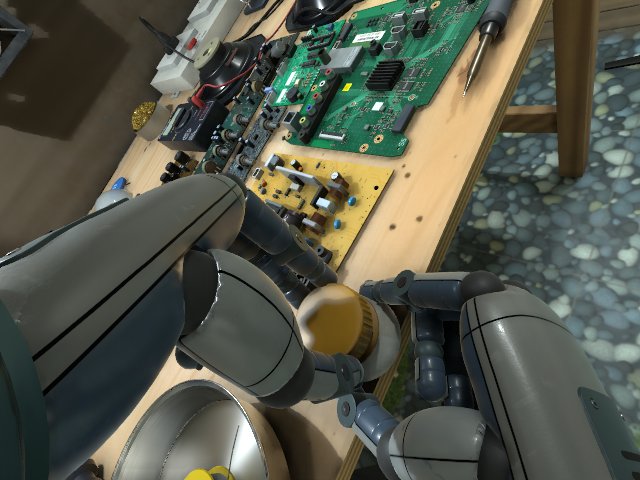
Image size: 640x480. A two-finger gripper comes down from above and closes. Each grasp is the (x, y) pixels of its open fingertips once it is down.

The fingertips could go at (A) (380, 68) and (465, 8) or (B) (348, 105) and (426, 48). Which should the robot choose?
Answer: B

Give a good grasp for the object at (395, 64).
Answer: [[363, 78], [409, 79]]

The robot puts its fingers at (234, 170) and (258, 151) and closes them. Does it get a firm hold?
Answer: Yes

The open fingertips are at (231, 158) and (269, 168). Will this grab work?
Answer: No

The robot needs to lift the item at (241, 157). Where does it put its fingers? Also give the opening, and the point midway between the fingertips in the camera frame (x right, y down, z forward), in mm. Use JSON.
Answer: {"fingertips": [[242, 175], [256, 149]], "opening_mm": 33, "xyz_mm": [-77, -85, 353]}

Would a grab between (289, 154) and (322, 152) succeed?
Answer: No

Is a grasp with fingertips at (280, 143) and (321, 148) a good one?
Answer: No

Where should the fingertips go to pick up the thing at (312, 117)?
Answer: [[302, 105], [343, 107]]

